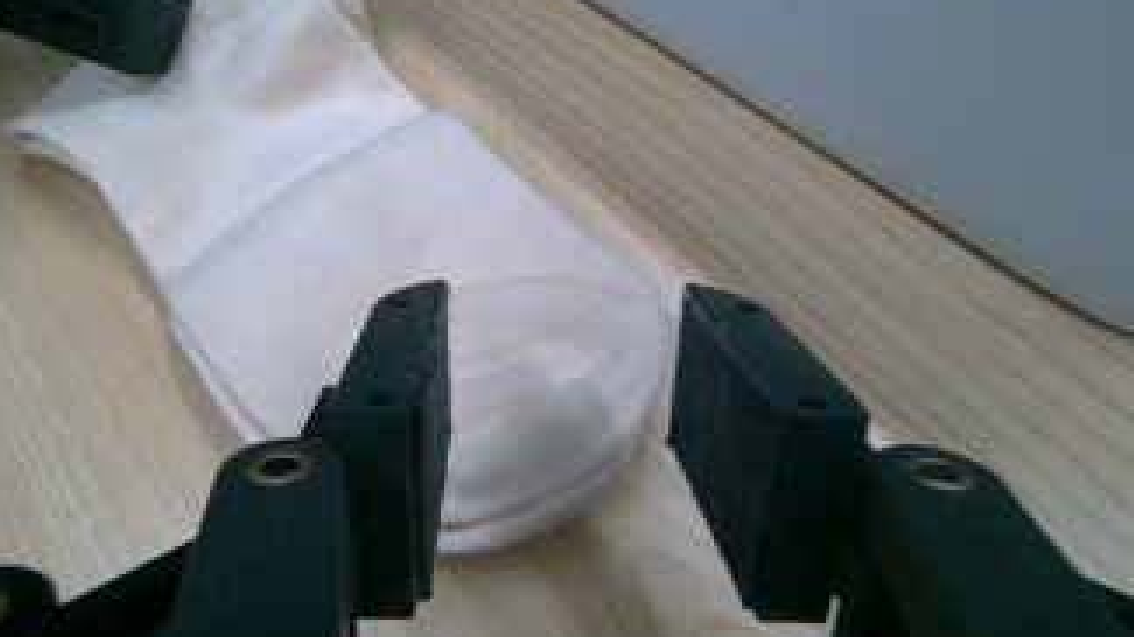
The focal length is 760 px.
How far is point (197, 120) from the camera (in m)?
0.19
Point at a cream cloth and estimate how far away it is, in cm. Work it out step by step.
Position in the image: (309, 194)
Edge pixels: (213, 393), (482, 143)
Span in pixels = √((482 − 213)² + (393 − 143)²) = 367 px
Real span ≈ 8.1 cm
Distance from the camera = focal length × real span / span in pixels = 760 × 8.1 / 367 = 16.8 cm
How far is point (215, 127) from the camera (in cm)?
19.1
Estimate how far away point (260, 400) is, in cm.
14.7
